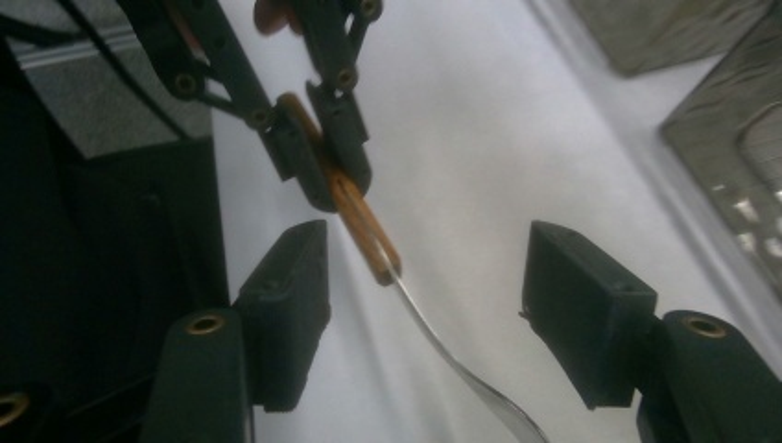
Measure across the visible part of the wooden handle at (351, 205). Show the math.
Physical size ≈ 7.3 cm
Edges: (290, 95), (394, 280)
Size in pixels = √((394 - 290)² + (280 - 95)²) = 212 px
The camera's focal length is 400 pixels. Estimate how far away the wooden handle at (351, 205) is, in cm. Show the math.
Distance from the camera = focal length · physical size / size in pixels = 400 · 7.3 / 212 = 13.8 cm
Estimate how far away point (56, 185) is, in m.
0.212
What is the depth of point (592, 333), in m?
0.072
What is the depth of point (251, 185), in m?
0.206
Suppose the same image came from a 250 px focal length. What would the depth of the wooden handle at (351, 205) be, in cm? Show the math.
Distance from the camera = focal length · physical size / size in pixels = 250 · 7.3 / 212 = 8.6 cm
